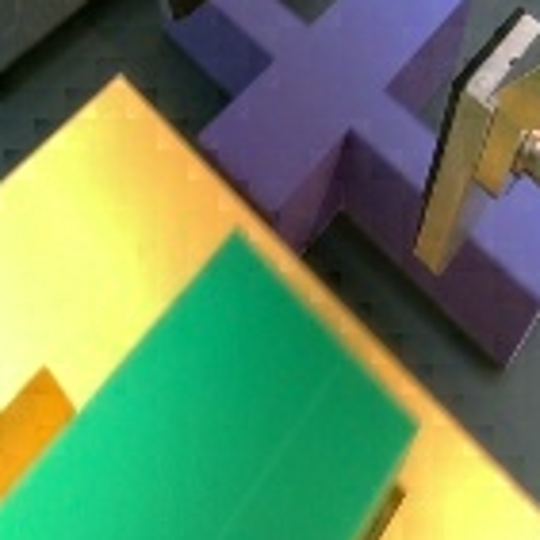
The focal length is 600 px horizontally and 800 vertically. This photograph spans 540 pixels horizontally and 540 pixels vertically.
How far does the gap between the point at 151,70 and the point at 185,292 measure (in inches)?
5.81

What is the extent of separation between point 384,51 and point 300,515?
0.438 ft

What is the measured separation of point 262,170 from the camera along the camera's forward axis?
0.167 metres

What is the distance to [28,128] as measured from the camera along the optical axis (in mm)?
214

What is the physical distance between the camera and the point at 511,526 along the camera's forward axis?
10.6 centimetres

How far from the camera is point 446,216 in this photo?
118mm

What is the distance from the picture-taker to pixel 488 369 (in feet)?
0.577

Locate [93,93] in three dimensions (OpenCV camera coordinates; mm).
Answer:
(-65, -49, 220)

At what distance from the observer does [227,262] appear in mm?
95

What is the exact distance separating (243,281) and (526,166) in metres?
0.054

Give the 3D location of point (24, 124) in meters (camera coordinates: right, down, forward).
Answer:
(-0.089, -0.040, 0.214)

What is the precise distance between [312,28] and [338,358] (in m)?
0.122

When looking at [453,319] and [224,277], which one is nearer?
[224,277]

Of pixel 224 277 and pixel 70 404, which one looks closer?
pixel 224 277

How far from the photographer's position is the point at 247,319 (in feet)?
0.298

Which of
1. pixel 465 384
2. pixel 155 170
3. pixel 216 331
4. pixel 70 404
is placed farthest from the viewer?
pixel 465 384

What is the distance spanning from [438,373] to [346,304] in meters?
0.031

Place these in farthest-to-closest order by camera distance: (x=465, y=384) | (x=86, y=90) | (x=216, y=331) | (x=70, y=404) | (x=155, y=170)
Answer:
(x=86, y=90) > (x=465, y=384) > (x=155, y=170) > (x=70, y=404) > (x=216, y=331)

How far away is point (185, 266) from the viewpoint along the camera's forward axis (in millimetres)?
127

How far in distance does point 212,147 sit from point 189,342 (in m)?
0.088

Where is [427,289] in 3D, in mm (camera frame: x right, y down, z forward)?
(48, 4, 184)

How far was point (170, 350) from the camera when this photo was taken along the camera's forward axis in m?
0.089

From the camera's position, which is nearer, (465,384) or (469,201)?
(469,201)
